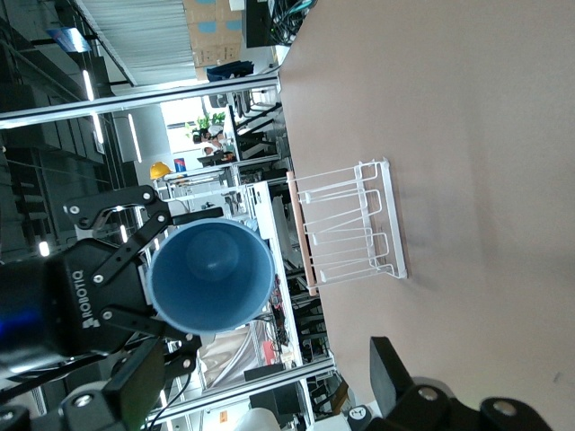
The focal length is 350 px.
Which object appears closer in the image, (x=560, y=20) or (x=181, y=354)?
(x=181, y=354)

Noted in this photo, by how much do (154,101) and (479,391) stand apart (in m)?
1.330

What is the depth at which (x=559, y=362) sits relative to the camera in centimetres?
37.4

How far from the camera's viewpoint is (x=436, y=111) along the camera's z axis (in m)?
0.480

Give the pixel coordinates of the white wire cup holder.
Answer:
(347, 225)

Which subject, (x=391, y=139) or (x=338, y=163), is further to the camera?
(x=338, y=163)

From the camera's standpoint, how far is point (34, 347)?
221mm

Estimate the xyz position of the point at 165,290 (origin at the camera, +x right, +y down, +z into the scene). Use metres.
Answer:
(-0.077, 0.046, 0.216)

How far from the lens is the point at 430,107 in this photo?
1.612ft

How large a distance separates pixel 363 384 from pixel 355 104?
875 millimetres

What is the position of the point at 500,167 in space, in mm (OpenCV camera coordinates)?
(241, -57, 394)

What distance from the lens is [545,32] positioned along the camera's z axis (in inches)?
12.29

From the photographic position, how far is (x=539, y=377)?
405 mm

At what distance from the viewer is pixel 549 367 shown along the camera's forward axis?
1.271ft

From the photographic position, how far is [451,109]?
45.1 centimetres

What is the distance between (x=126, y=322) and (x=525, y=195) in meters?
0.402

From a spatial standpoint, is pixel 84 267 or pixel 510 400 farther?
pixel 84 267

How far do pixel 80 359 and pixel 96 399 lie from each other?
190 millimetres
